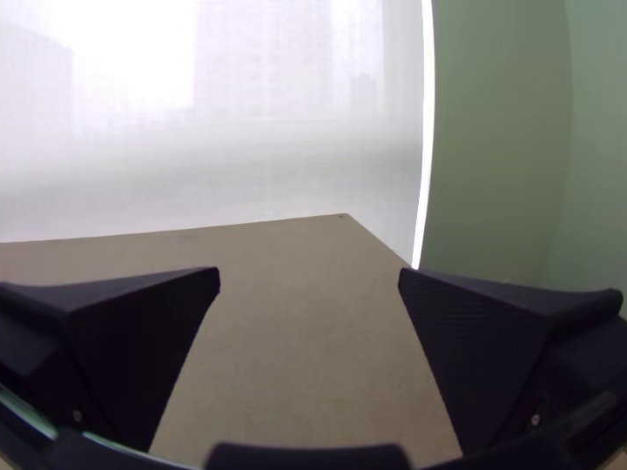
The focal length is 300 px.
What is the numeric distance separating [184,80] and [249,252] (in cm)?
35.9

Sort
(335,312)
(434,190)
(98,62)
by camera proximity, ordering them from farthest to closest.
(434,190), (98,62), (335,312)

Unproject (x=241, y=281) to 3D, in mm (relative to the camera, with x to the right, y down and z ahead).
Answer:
(-95, 64, 390)

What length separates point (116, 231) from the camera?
0.55 meters

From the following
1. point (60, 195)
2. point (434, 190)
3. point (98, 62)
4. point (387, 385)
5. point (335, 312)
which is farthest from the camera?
point (434, 190)

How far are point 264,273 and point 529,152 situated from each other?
625 millimetres

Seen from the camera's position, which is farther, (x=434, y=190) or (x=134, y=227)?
(x=434, y=190)

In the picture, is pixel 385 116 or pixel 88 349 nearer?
pixel 88 349

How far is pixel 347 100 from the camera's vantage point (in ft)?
1.99

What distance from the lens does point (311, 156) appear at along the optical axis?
63.0 cm

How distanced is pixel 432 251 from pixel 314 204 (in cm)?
38.3

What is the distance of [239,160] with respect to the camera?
1.915ft

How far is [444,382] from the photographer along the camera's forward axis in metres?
0.08

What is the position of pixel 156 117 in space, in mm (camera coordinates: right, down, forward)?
(-311, -224, 497)

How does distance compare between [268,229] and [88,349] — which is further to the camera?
[268,229]

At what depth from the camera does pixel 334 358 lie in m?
0.26

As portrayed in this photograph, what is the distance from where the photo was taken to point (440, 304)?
81 mm

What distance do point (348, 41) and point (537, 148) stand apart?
0.50 m

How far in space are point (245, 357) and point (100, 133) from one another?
1.715 feet

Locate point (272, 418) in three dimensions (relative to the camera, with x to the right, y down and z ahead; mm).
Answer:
(-31, 143, 198)

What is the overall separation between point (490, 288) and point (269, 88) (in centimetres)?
58.6

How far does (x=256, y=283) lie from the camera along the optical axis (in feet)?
1.27

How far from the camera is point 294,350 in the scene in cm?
27.2
